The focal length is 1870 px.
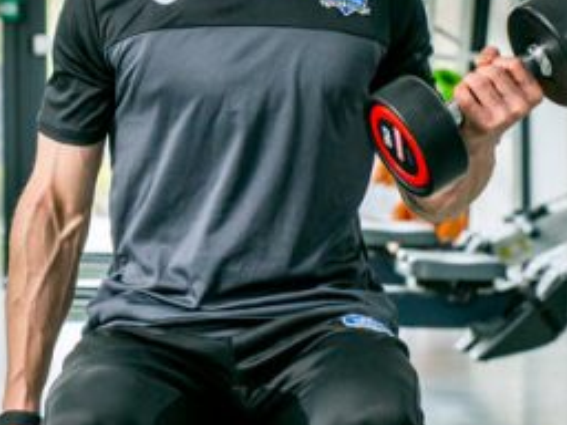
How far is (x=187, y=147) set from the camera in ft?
6.95

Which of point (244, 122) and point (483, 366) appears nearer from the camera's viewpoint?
point (244, 122)

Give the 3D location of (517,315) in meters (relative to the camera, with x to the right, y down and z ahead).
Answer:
(0.61, 0.27, 4.97)

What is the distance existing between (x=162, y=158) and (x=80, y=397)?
12.3 inches

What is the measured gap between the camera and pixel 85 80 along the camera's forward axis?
2.19m

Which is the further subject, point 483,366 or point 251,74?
point 483,366

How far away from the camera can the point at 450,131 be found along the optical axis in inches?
79.3

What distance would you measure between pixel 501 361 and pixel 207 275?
366 cm

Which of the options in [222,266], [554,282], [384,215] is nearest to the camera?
[222,266]

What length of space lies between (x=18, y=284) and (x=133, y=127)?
0.24 meters

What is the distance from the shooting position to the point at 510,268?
5936 mm

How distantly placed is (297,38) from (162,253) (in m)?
0.29

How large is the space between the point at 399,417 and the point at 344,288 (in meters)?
0.25

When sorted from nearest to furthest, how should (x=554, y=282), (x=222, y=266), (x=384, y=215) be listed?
(x=222, y=266) < (x=554, y=282) < (x=384, y=215)

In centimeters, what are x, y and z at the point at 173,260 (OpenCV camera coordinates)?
(-12, 5, 212)

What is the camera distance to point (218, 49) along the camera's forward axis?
214cm

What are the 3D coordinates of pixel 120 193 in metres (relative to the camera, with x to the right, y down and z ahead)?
(-0.19, -0.02, 2.18)

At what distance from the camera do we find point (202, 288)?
2.09m

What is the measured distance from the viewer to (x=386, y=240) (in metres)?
5.60

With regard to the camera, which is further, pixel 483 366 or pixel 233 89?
pixel 483 366

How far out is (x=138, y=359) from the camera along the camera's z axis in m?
2.04

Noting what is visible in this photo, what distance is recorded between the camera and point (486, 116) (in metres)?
2.12

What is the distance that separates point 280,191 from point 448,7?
5.22 m
